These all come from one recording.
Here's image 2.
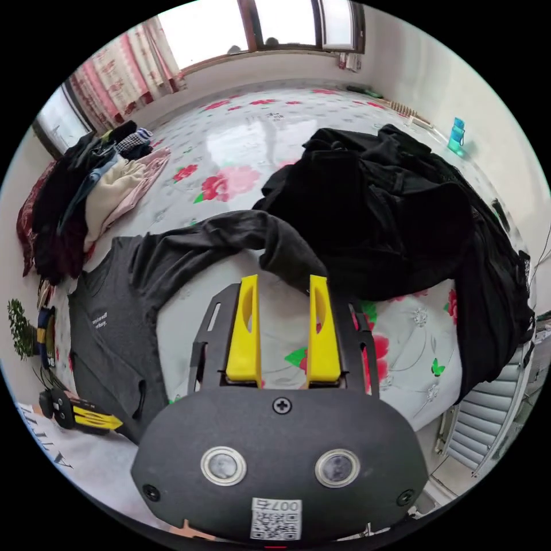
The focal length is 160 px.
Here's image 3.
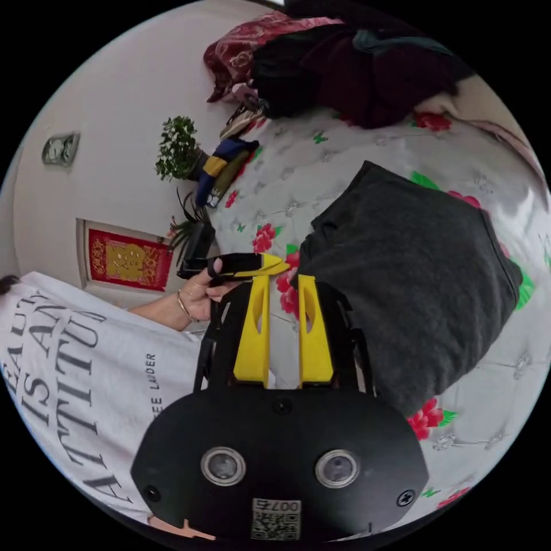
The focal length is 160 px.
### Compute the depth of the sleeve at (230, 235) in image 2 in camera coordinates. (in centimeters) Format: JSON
{"result_cm": 29.2}

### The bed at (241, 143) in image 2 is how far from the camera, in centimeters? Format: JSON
{"result_cm": 45.4}

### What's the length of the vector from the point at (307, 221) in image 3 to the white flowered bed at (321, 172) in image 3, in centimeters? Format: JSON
{"result_cm": 13.2}

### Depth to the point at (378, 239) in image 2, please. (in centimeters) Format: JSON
{"result_cm": 24.4}

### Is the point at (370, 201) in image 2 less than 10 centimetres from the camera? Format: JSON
{"result": false}

